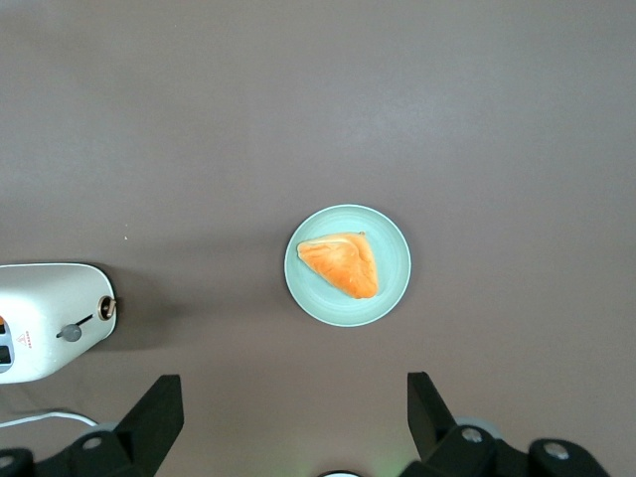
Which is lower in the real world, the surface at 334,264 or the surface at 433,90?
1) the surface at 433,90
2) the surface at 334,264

1

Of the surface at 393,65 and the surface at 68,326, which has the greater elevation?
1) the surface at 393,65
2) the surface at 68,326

2

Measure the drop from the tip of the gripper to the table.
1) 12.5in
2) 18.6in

2

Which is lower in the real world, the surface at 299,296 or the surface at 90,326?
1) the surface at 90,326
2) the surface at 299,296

2

